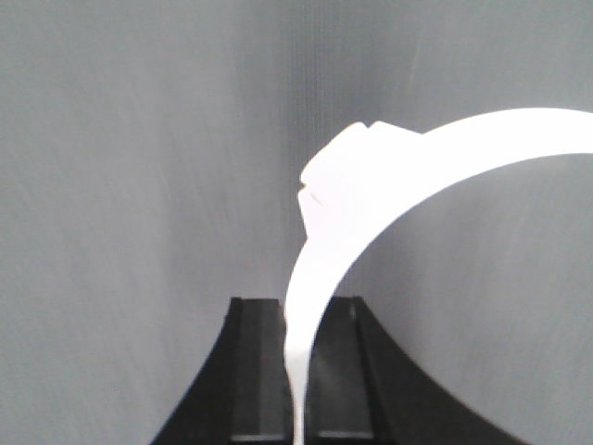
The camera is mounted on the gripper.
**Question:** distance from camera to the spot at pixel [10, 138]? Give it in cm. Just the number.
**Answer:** 25.9

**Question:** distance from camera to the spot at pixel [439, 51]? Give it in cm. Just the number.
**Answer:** 23.2

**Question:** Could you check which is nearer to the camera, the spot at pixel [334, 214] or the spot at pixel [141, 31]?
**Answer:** spot at pixel [334, 214]

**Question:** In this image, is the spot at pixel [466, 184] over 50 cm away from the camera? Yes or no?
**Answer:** No.

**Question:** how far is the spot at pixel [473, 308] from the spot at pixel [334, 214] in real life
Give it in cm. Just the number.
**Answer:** 16.1

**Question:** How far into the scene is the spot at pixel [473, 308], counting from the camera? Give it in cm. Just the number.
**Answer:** 23.1

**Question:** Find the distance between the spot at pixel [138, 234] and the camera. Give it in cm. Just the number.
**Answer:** 24.9

